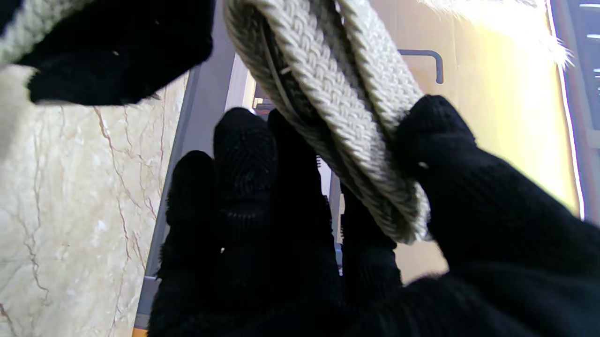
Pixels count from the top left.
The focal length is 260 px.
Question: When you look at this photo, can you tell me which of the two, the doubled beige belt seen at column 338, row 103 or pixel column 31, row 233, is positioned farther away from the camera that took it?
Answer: Pixel column 31, row 233 is further.

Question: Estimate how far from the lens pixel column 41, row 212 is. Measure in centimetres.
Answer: About 23.6 cm from the camera.

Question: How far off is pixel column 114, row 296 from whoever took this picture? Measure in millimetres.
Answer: It's about 345 mm away.

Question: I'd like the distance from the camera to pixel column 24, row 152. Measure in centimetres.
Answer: It's 21.6 cm away.

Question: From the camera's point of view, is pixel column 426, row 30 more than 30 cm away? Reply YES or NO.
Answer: YES

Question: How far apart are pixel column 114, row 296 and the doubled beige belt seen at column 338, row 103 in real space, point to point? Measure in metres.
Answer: About 0.422 m, straight-line.

